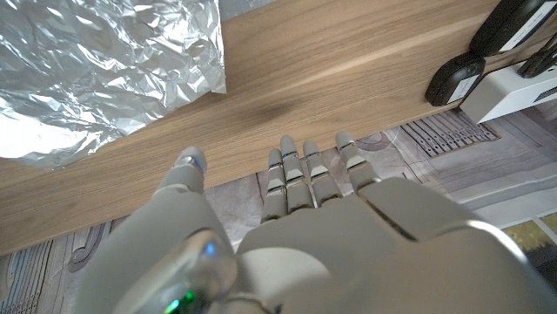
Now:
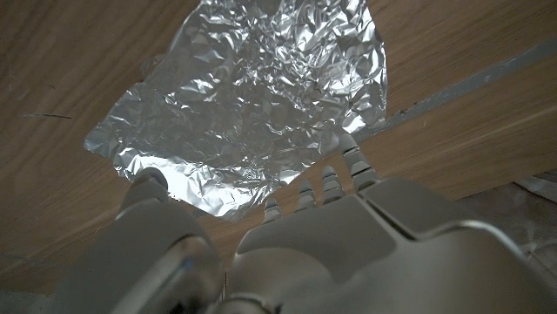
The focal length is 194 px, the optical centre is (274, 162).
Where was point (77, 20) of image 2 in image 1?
out of view
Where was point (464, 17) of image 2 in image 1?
out of view
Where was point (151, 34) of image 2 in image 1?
out of view
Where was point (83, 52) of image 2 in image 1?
out of view
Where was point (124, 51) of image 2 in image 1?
out of view
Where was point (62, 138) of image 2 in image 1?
out of view
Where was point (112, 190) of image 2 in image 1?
out of view
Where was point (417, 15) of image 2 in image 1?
out of view
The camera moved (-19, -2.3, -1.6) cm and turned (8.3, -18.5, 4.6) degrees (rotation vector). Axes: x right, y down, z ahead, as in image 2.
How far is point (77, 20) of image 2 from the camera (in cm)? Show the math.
Match in image 1: out of view, so can't triangulate
Depth by eye ≈ 13.3 cm
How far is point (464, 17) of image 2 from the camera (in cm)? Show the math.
Match in image 1: out of view, so can't triangulate
Depth by eye ≈ 15.7 cm
